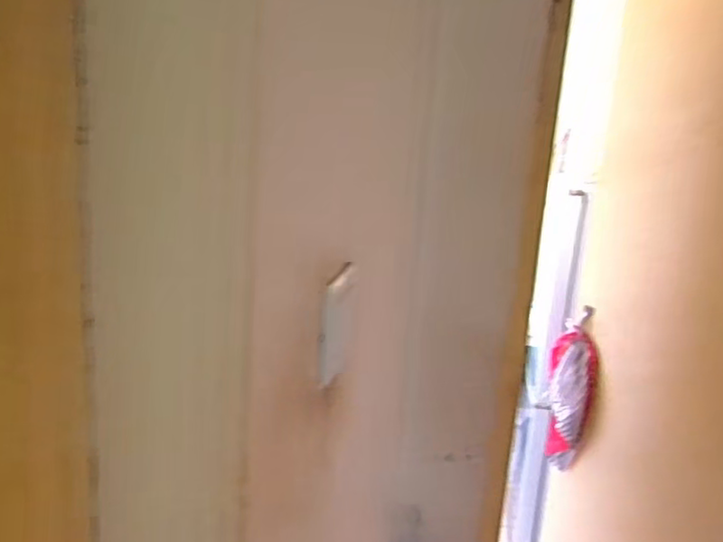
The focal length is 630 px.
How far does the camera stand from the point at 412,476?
4.261ft

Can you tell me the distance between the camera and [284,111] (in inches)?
51.97

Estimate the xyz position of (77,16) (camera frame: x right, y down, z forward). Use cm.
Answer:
(-14.6, -13.1, 32.6)

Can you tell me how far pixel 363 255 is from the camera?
1288 mm

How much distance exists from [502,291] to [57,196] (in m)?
1.034

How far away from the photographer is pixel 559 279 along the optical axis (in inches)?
87.07

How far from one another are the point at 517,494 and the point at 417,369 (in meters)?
1.366

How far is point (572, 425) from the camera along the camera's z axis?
69.67 inches

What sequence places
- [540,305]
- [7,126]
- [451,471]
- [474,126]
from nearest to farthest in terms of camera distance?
[7,126] → [474,126] → [451,471] → [540,305]

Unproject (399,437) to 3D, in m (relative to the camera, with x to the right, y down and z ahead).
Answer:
(0.076, 0.336, 1.279)

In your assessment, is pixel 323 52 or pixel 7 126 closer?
pixel 7 126

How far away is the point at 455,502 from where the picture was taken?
1.329m

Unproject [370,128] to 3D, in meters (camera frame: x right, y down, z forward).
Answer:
(0.019, -0.283, 1.261)

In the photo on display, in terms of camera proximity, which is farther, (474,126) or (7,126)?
(474,126)

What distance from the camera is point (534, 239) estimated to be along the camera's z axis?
127.0 cm

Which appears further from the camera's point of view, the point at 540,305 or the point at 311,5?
the point at 540,305

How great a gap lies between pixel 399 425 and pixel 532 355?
3.904ft

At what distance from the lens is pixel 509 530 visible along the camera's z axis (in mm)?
2395

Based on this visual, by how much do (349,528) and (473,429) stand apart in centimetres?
31.9

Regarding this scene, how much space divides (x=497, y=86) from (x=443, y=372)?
566 mm

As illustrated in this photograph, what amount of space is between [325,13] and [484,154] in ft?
1.390

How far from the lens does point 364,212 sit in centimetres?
127.9

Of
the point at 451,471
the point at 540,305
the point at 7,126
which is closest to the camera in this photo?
the point at 7,126
